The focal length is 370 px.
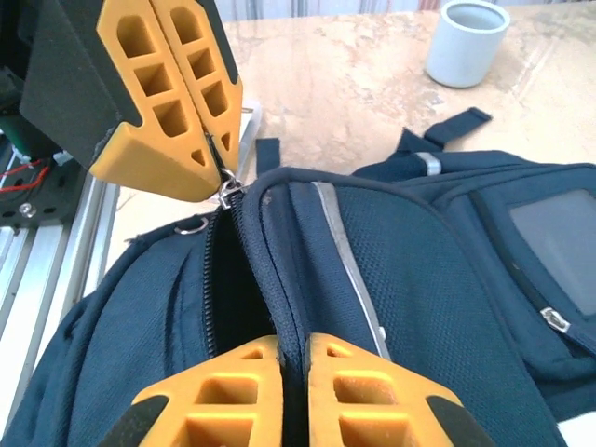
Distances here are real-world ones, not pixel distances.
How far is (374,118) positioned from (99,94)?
36.2 centimetres

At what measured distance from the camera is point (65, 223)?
32.7 cm

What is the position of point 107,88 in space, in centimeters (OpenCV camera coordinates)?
(-4.9, -3.4, 9.2)

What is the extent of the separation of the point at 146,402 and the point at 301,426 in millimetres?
31

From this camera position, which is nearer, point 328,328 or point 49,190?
point 328,328

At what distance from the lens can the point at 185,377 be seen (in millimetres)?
70

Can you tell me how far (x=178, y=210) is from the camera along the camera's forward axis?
34.0cm

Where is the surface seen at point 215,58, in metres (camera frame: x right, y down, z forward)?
(-0.029, -0.057, 0.125)

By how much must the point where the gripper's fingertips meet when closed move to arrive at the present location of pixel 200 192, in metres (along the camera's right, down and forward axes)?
(-0.034, -0.046, 0.030)

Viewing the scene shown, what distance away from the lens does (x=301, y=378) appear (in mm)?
79

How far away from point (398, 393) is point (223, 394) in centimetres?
3.4

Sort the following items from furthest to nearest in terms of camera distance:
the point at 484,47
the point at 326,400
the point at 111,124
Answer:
the point at 484,47, the point at 111,124, the point at 326,400

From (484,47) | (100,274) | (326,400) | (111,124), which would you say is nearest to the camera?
(326,400)

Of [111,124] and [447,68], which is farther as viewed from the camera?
[447,68]

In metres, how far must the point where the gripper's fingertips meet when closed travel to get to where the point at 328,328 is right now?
0.013

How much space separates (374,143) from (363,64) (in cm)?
15.2

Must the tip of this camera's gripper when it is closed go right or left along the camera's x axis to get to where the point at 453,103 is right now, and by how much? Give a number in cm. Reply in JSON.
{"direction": "right", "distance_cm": 18.4}

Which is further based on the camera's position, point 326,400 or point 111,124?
point 111,124

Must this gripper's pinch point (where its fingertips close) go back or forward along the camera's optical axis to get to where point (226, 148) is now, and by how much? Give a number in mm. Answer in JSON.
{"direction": "forward", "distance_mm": 36}

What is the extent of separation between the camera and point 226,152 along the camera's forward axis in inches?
5.02

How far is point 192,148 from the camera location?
11.5cm

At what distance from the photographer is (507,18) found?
40.3cm

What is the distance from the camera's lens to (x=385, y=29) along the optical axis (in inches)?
21.05

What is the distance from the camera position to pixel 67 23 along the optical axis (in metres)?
0.086

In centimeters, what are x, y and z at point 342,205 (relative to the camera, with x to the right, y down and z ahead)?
(1.5, -0.6, 12.6)

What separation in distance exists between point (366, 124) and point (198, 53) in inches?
12.37

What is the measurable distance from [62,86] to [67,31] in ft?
0.051
